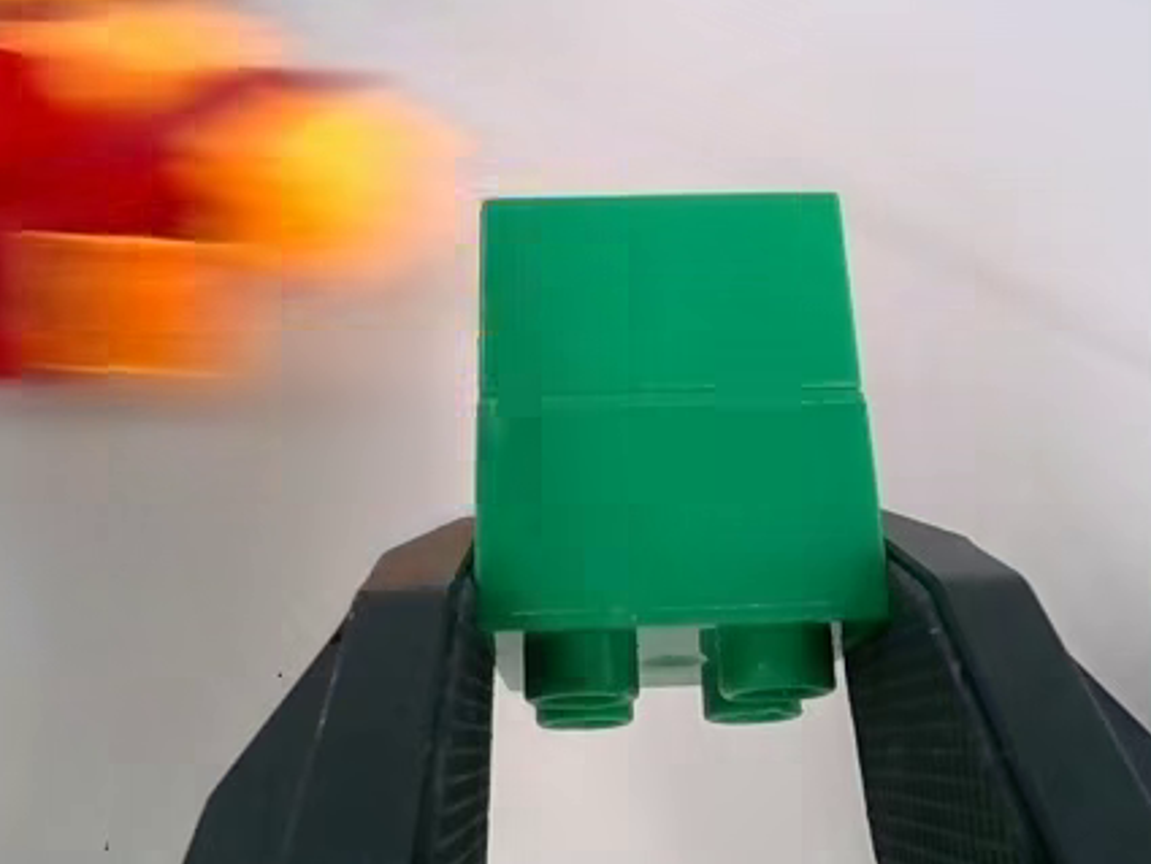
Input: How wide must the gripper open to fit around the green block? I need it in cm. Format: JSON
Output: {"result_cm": 3.2}
